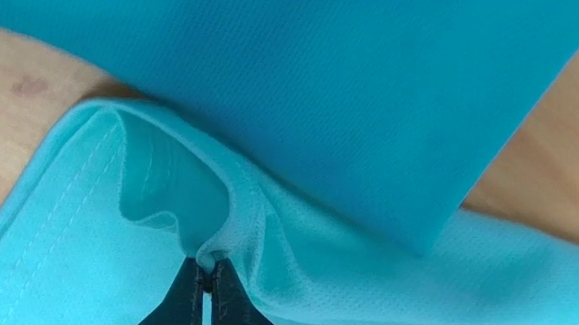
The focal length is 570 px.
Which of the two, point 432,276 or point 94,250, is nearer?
point 94,250

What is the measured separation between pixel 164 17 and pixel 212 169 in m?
0.044

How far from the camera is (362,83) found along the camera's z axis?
0.145m

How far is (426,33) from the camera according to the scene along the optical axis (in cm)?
14.4

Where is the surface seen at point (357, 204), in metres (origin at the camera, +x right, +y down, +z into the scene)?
(0.017, 0.012, 0.158)

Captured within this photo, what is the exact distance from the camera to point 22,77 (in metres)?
0.147

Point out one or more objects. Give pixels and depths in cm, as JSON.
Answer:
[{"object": "hem", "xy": [75, 221], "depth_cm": 15.9}]

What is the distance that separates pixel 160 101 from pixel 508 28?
0.087 m

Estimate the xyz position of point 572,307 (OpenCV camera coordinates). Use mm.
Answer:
(91, 48, 198)

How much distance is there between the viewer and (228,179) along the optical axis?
150 millimetres

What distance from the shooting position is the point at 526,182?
0.190m

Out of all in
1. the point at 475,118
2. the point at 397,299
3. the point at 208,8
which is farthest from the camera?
the point at 397,299

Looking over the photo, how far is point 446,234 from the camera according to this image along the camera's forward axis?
0.183 metres

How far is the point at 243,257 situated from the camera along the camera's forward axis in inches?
6.18

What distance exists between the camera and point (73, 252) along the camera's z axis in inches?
6.37

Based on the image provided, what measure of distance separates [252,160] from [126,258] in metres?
0.049

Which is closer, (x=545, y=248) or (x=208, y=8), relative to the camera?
(x=208, y=8)
